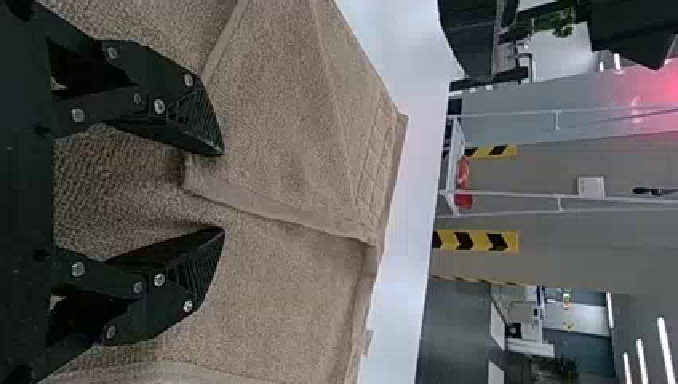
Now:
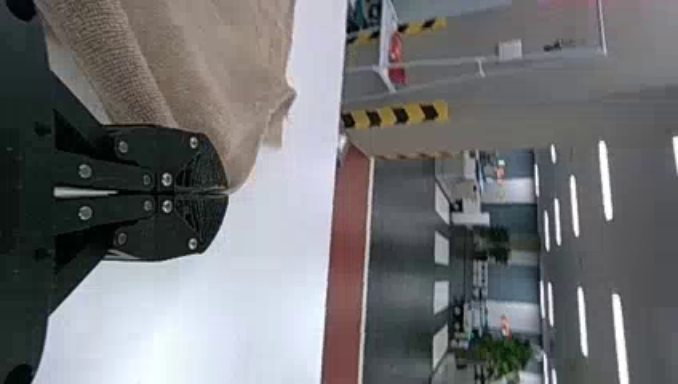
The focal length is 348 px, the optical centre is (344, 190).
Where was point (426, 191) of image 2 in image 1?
[480, 312]
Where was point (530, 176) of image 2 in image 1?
[601, 304]
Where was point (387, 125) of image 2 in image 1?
[449, 249]
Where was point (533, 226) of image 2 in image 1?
[608, 365]
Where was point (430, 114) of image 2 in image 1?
[498, 243]
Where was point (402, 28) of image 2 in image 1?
[469, 151]
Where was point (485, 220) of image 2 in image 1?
[548, 351]
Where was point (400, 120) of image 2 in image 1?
[463, 246]
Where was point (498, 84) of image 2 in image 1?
[579, 221]
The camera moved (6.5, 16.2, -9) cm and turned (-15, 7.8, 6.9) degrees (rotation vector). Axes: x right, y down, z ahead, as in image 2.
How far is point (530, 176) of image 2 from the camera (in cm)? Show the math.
Same point in image 1: (601, 304)
Lens distortion: small
Without the rotation = (601, 304) rotated by (15, -7.8, -6.9) degrees = (532, 179)
Parallax in y = 179 - 176 = 3 px, too small to triangulate
Estimated depth: about 1329.5 cm
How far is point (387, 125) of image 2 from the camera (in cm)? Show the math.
Same point in image 1: (449, 249)
Lens distortion: small
Without the rotation = (449, 249) rotated by (15, -7.8, -6.9) degrees = (399, 147)
Parallax in y = 147 - 125 = 22 px
Pixels from centre = 147 - 190 = -43 px
Depth = (focal length * move down - pixels from centre * move ahead) / parallax = (348 * 16.2 - (-43) * (-9)) / 22 = (5637.6 - 387) / 22 = 5250.6 / 22 = 238.7 cm
